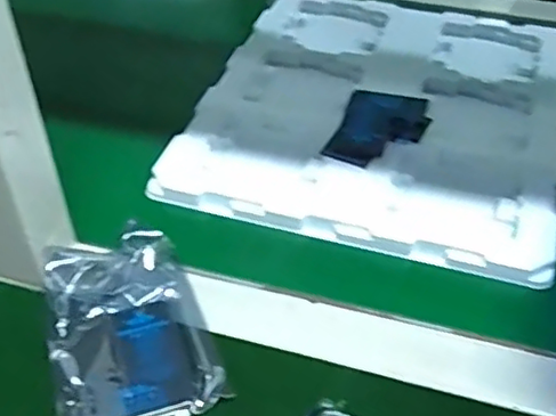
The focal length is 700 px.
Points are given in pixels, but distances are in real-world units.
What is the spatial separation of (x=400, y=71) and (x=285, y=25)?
0.127m

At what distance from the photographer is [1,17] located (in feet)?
1.148

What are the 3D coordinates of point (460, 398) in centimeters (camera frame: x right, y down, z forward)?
(10.1, 10.5, 38.2)

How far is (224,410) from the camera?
1.203 ft

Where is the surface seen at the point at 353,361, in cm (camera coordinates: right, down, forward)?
(4.3, 8.8, 39.7)

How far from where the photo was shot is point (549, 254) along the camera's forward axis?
451 millimetres

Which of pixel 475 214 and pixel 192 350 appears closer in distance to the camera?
pixel 192 350

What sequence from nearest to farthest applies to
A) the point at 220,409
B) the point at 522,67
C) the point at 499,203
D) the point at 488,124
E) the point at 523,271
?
1. the point at 220,409
2. the point at 523,271
3. the point at 499,203
4. the point at 488,124
5. the point at 522,67

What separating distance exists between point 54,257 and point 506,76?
41.1cm

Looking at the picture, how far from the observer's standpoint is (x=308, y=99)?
0.607 m

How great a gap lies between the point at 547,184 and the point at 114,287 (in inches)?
12.21

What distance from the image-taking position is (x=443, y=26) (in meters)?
0.676

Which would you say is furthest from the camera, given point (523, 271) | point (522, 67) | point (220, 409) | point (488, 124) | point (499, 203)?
point (522, 67)

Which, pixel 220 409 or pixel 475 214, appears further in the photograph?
pixel 475 214

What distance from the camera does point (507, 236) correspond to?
18.34 inches

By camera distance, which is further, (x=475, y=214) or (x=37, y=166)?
(x=475, y=214)

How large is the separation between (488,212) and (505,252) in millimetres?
40

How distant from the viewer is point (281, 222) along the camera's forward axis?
47.8cm

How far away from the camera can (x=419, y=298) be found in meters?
0.504

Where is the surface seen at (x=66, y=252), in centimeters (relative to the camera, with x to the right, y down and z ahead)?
(-13.0, 2.7, 43.1)

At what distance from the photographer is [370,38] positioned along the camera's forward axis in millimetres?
656

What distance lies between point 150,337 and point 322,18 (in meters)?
0.403

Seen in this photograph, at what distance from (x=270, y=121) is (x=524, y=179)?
0.206 meters
